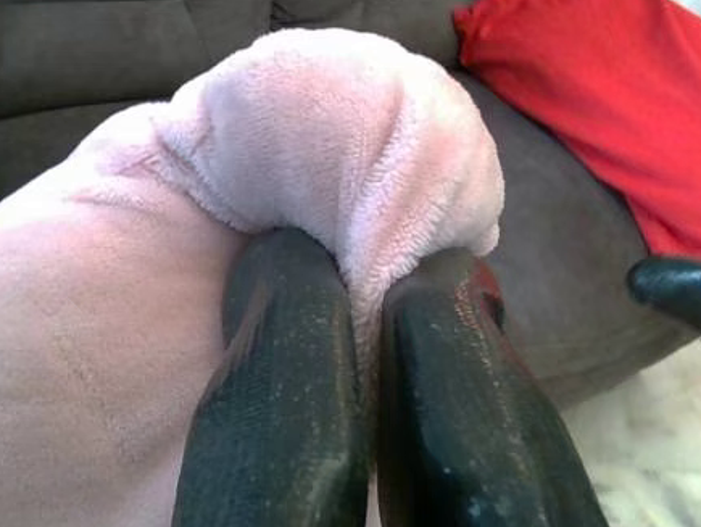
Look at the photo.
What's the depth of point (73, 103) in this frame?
75.0 cm or so.
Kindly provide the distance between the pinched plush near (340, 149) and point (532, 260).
~71.9 cm
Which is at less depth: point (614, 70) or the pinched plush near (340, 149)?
The pinched plush near (340, 149) is in front.
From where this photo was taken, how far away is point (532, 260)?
I'd say 77.3 cm.
